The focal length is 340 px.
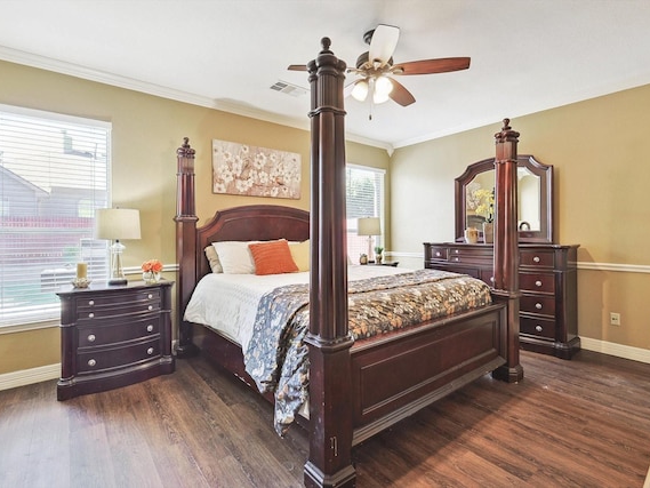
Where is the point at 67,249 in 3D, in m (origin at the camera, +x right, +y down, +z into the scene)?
(-2.29, 0.05, 2.99)

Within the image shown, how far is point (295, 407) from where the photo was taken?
1753 mm

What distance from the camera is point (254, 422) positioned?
2259 millimetres

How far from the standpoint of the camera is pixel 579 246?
3.75 metres

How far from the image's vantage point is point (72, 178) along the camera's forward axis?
3.02 m

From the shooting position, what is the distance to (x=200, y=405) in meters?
2.46

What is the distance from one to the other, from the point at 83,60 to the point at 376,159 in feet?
12.9

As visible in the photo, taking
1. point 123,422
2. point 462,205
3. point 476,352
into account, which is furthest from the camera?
point 462,205

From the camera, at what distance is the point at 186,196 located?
11.3ft

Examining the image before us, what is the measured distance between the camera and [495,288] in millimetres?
2981

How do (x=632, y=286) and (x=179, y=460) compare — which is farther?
(x=632, y=286)

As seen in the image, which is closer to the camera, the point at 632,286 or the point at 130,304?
the point at 130,304

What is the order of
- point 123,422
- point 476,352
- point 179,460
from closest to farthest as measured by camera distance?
point 179,460 < point 123,422 < point 476,352

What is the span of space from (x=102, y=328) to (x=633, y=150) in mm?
5033

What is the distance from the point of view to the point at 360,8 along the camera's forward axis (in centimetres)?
227

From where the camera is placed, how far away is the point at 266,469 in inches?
71.6

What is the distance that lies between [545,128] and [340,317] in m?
3.73

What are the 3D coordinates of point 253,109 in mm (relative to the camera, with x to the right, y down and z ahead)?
(-854, -1595, 4043)

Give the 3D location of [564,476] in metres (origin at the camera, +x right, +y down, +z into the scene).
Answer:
(1.22, 1.18, 1.78)

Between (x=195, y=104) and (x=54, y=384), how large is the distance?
9.68ft

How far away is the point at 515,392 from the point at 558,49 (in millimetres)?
2734

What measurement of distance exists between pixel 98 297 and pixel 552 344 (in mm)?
4200

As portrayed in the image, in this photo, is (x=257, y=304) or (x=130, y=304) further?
(x=130, y=304)
